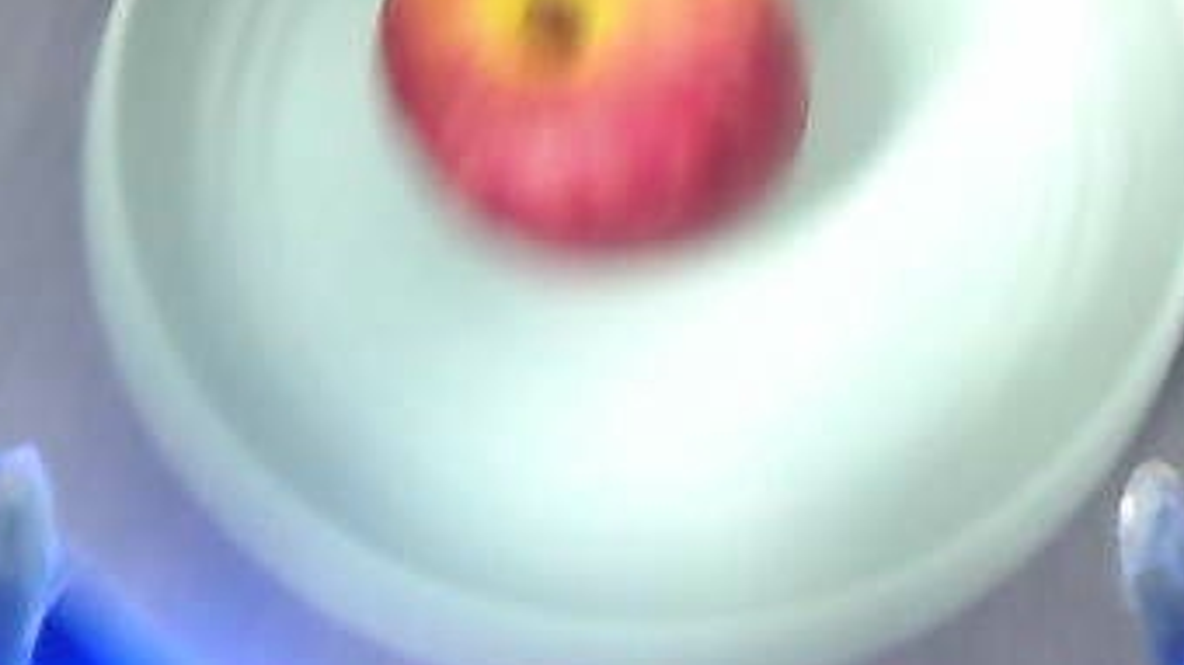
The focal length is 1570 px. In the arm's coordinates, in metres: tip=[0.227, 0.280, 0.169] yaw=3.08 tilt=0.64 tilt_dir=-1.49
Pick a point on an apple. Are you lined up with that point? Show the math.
Apple: pixel (590, 50)
Going straight down, the gripper lands at: (675, 568)
Error right in the picture ≈ -0.010 m
Error up in the picture ≈ 0.075 m
Picture right, in the arm's axes = (cos(yaw), sin(yaw)) = (cos(3.08), sin(3.08)) = (-0.998, 0.062)
Picture up, in the arm's axes = (-sin(yaw), cos(yaw)) = (-0.062, -0.998)
Move = error right · picture right + error up · picture up = -0.010 · (-0.998, 0.062) + 0.075 · (-0.062, -0.998) = (0.005, -0.075) m
Target = tip + move = (0.227, 0.280) + (0.005, -0.075) = (0.232, 0.205) m
Distance to move = √(0.005² + (-0.075)²) = 0.075 m
Lined up (within 0.02 m)? 0.075 ≥ 0.02, so no
